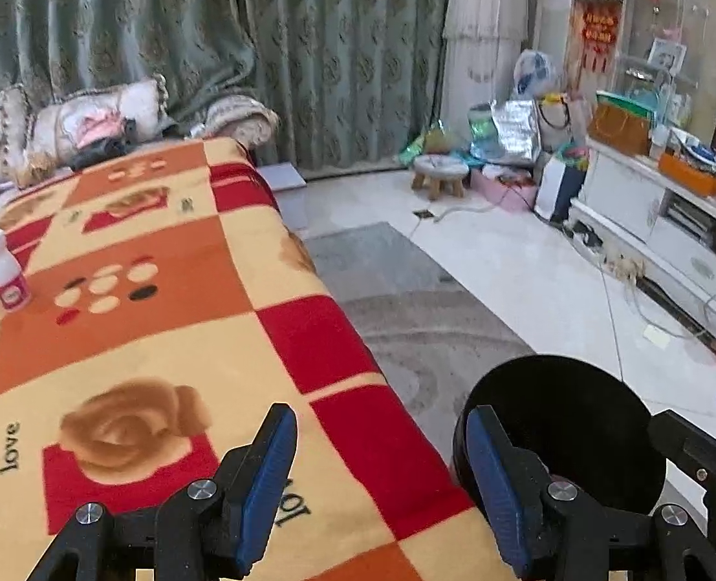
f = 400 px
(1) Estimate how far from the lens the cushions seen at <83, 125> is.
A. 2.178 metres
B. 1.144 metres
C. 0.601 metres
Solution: B.
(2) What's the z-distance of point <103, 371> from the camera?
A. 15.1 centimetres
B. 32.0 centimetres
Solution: B.
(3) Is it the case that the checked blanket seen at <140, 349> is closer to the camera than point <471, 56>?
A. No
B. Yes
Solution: B.
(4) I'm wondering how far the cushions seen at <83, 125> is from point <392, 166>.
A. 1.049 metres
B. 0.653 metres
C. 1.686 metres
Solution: C.
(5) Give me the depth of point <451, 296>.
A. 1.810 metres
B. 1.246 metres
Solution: B.
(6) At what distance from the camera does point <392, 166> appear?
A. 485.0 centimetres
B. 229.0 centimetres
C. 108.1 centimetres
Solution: B.
